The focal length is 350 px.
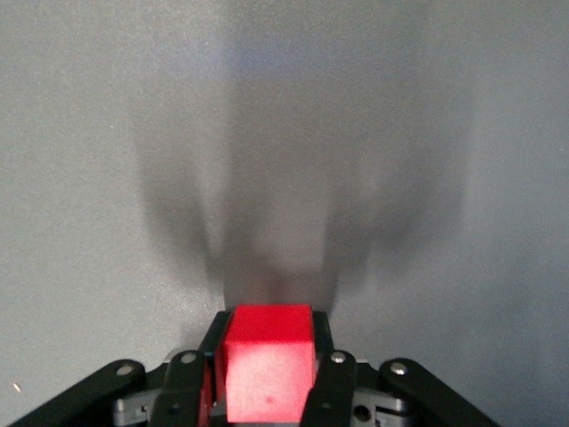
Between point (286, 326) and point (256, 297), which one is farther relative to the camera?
point (256, 297)

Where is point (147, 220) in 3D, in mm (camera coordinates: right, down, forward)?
(-60, 2, 147)

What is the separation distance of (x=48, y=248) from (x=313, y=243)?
0.115 metres

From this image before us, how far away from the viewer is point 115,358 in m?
0.162

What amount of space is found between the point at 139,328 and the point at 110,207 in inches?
2.28

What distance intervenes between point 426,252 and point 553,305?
7.5 centimetres

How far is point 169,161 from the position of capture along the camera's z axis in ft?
0.464

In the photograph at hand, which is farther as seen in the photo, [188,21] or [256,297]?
[256,297]

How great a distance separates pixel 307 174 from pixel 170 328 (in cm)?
9.5

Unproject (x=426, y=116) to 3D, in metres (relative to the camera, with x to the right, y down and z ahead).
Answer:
(0.059, -0.041, 0.144)

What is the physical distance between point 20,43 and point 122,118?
0.043 metres

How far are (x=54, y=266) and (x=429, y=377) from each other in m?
0.154

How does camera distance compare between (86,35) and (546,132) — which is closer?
(86,35)

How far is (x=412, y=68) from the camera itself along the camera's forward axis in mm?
139

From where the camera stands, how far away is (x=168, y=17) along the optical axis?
0.421 feet

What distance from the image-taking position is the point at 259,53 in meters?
0.134

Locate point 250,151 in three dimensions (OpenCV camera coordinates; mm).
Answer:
(-15, -26, 143)

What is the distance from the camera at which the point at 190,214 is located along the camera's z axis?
147 millimetres

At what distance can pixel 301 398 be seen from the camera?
0.410 feet

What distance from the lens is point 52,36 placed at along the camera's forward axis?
127 millimetres

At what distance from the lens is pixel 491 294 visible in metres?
0.167
